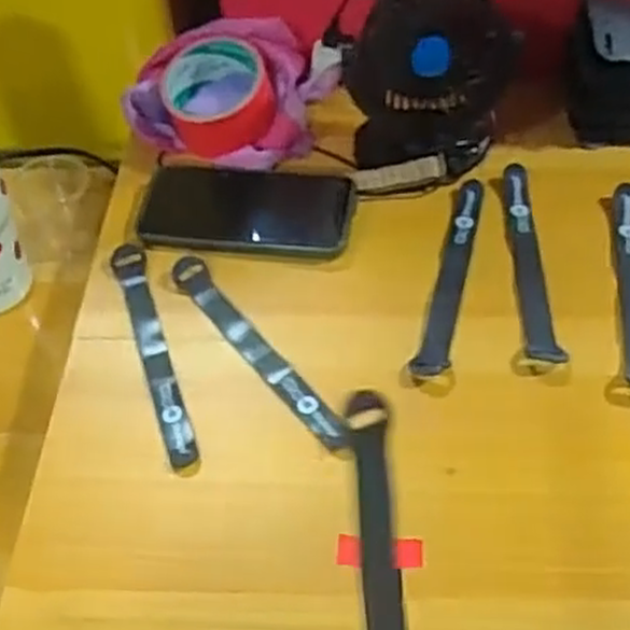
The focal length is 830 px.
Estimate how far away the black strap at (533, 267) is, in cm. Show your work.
Edges: (504, 170), (547, 365)
True span ≈ 14.4 cm
Apparent span = √((547 - 504)² + (365 - 170)²) = 200 px
Depth = focal length · true span / apparent span = 830 · 14.4 / 200 = 59.8 cm
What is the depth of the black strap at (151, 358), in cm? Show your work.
Edges: (124, 244), (186, 471)
True span ≈ 16.4 cm
Apparent span = √((186 - 124)² + (471 - 244)²) = 235 px
Depth = focal length · true span / apparent span = 830 · 16.4 / 235 = 57.9 cm
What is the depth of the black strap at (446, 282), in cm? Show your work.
Edges: (477, 180), (420, 385)
True span ≈ 15.2 cm
Apparent span = √((477 - 420)² + (385 - 180)²) = 213 px
Depth = focal length · true span / apparent span = 830 · 15.2 / 213 = 59.2 cm
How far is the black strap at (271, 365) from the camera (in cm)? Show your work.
Edges: (177, 259), (343, 449)
True span ≈ 17.3 cm
Apparent span = √((343 - 177)² + (449 - 259)²) = 252 px
Depth = focal length · true span / apparent span = 830 · 17.3 / 252 = 57.0 cm
